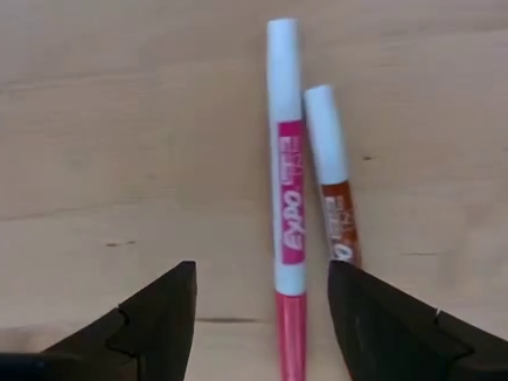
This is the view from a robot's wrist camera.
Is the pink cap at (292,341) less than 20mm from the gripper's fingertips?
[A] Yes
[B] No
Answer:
B
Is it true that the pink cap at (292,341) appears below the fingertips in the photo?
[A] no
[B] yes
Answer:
B
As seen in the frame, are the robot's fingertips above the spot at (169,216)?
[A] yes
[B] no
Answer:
B
